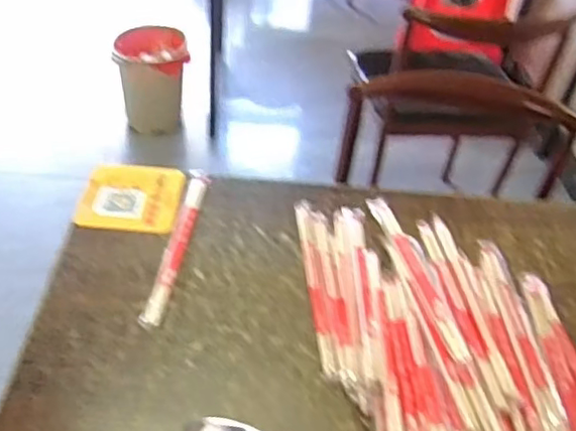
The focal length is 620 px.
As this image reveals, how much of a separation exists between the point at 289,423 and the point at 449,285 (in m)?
0.187

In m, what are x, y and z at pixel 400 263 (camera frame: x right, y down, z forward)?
(0.102, 0.044, 0.566)

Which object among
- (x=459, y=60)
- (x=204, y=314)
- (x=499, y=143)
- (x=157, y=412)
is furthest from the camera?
(x=499, y=143)

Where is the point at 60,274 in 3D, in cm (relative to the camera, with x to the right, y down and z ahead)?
(-21.0, 5.4, 55.7)

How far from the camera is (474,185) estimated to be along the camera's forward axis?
197.7 cm

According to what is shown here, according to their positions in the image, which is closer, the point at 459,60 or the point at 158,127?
the point at 459,60

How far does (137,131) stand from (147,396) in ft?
5.614

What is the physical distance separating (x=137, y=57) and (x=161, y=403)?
1719 millimetres

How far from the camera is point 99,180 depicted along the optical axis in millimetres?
666

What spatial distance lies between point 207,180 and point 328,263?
6.89 inches

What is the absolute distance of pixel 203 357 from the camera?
505 mm

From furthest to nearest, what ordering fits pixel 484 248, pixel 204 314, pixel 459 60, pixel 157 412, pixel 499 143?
pixel 499 143 > pixel 459 60 > pixel 484 248 > pixel 204 314 > pixel 157 412

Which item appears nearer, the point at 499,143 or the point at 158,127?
the point at 499,143

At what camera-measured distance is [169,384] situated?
483 millimetres

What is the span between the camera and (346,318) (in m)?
0.540

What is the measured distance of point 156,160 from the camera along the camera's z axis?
2113mm

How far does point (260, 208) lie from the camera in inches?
25.60

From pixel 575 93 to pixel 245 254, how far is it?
6.096ft

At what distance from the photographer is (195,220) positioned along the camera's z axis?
0.627 metres

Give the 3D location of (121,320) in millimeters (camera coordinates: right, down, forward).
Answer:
(-143, 91, 522)

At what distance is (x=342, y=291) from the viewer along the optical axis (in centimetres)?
56.3

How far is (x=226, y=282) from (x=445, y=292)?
195 millimetres

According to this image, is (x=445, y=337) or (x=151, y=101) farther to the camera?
(x=151, y=101)
